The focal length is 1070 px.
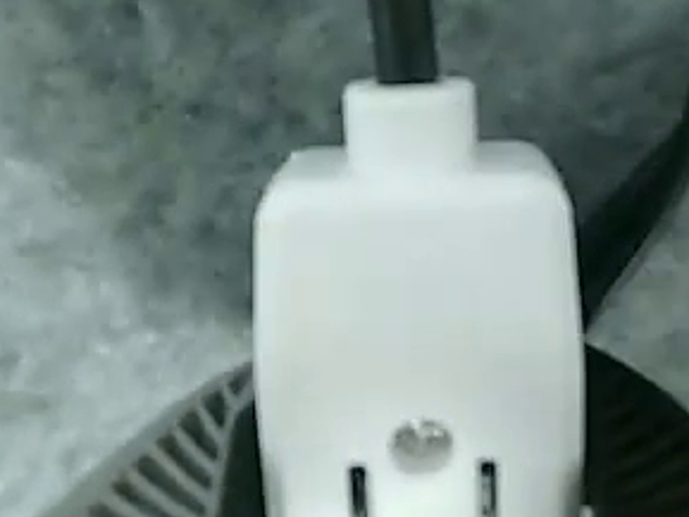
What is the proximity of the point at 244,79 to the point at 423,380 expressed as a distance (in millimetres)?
40

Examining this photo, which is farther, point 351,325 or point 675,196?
point 675,196

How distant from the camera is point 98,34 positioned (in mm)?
118

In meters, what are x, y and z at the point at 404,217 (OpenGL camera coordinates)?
(0.005, 0.004, -0.099)

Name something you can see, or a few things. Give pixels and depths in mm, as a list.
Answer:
- white outlet socket [423, 394]: 102 mm

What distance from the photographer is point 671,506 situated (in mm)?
96

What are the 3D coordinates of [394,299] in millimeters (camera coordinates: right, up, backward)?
(5, -4, -100)

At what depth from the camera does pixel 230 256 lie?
0.129 meters

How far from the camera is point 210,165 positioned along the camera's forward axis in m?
0.124

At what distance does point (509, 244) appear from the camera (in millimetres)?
98

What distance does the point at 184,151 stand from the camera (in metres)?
0.124

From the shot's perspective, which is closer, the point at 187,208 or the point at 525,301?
the point at 525,301

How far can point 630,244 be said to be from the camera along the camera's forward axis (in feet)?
0.409

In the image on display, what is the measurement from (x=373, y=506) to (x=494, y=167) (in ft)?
0.115

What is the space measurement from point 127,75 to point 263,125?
16 mm

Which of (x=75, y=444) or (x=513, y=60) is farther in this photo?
(x=75, y=444)

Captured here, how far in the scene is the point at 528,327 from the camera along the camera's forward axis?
0.327 ft
